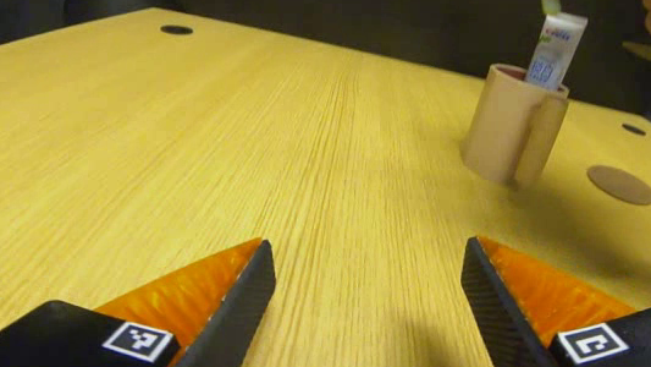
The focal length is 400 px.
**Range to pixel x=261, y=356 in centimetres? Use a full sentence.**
The camera sees pixel x=261, y=356 at a depth of 14.3 cm.

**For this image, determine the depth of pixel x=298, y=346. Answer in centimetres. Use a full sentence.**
In this image, the depth of pixel x=298, y=346 is roughly 15.1 cm.

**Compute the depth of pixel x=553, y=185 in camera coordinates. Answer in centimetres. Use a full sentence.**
Pixel x=553, y=185 has a depth from the camera of 31.9 cm.

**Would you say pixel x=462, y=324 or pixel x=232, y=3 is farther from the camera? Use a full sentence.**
When pixel x=462, y=324 and pixel x=232, y=3 are compared by camera distance, the farther is pixel x=232, y=3.

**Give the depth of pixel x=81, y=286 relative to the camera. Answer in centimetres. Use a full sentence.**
Pixel x=81, y=286 sits 14.5 cm from the camera.

